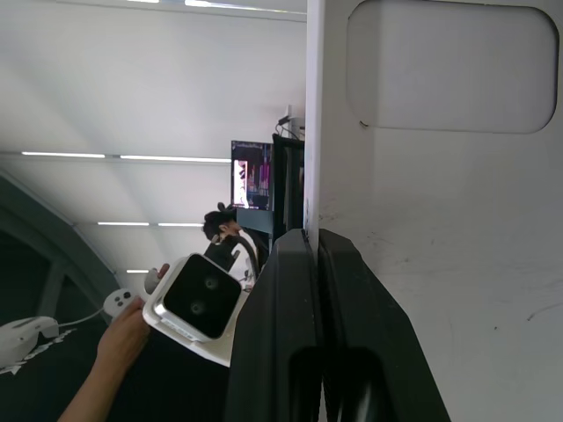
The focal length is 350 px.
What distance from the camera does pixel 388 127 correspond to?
0.113 meters

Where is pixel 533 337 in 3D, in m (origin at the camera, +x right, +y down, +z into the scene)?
(0.088, 0.043, 0.118)

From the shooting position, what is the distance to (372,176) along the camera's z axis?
0.113 metres

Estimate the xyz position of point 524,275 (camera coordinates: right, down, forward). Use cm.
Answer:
(8.4, 2.2, 11.6)

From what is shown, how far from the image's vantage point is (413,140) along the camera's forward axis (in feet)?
0.372

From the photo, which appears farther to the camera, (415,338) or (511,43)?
(511,43)

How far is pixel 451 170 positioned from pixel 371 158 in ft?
0.090

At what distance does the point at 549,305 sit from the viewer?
118 millimetres

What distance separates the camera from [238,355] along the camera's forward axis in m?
0.061

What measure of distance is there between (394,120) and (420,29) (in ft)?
0.105

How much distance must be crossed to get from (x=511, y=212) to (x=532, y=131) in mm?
30

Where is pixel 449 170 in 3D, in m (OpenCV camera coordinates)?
(0.057, -0.013, 0.114)

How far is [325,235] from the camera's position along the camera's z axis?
8.8cm

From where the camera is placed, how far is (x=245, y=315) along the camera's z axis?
6.8 cm

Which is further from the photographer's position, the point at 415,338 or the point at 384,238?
the point at 384,238

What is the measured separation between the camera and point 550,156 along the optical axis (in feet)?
0.386

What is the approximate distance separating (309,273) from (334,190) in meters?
0.045

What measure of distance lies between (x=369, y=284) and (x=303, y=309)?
1.5 centimetres

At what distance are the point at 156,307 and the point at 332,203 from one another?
136 mm

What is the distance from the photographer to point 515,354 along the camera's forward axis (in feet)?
0.387
